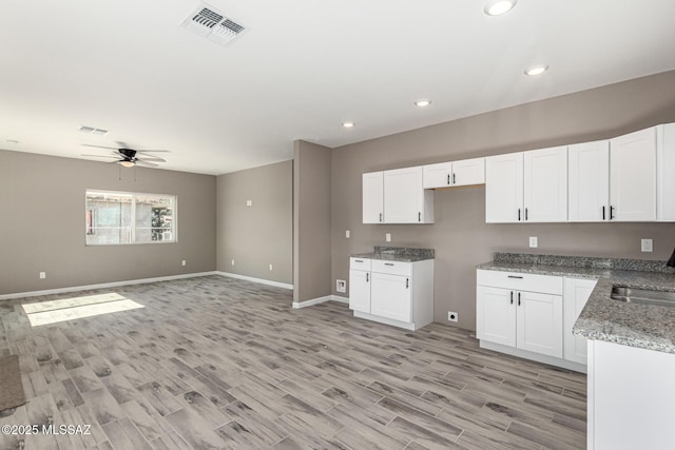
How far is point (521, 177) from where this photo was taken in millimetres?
3354

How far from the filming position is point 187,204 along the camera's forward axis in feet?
26.9

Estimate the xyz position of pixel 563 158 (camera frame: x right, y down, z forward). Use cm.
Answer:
(219, -64, 308)

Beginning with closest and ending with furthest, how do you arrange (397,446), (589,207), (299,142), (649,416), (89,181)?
(649,416) < (397,446) < (589,207) < (299,142) < (89,181)

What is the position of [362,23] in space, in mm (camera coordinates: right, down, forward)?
(174, -1414, 2230)

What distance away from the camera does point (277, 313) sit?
4.88 m

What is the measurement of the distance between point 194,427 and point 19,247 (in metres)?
6.28

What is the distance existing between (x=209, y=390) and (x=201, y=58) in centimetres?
275

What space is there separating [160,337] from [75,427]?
174 centimetres

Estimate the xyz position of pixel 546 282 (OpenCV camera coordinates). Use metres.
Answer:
(1.96, 0.54, 2.97)

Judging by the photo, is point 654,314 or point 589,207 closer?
point 654,314

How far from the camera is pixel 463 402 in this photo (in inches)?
95.0

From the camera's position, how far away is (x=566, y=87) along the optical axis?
3238 mm

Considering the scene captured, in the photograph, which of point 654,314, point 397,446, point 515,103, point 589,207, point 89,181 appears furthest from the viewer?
point 89,181

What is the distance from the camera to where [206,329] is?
4.13m

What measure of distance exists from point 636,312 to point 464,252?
2673 mm

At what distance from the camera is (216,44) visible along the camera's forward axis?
246 cm

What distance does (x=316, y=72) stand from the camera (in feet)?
9.60

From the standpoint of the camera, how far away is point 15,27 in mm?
2229

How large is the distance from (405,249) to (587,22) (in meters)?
3.15

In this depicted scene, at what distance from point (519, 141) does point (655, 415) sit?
3198 mm

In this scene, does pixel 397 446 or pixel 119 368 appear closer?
pixel 397 446
